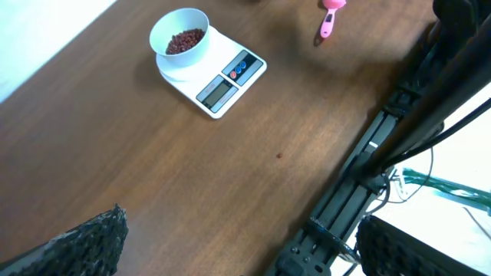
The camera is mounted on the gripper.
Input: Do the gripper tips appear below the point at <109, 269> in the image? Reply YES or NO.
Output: NO
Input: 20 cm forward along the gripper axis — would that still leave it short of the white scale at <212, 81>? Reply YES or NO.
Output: YES
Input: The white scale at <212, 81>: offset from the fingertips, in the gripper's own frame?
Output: left by 67 mm, down by 43 mm, forward by 415 mm
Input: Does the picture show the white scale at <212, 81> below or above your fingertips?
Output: above
